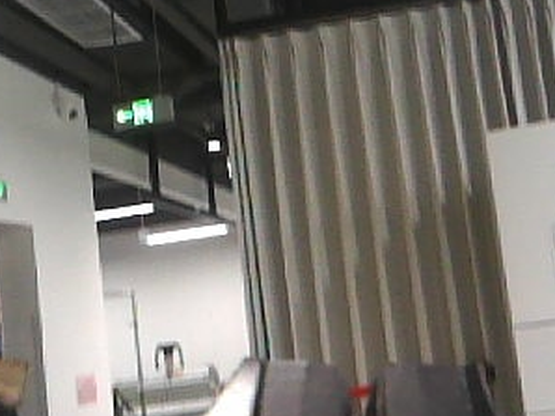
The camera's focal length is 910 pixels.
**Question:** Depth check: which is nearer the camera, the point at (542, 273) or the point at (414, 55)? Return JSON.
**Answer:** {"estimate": "point at (542, 273)"}

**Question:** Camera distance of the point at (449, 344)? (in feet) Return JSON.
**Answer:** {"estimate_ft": 13}

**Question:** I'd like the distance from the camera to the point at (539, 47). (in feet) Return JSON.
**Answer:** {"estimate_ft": 13}

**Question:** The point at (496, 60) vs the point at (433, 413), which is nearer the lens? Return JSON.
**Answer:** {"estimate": "point at (433, 413)"}

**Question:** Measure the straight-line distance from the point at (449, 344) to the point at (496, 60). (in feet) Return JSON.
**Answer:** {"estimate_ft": 4}

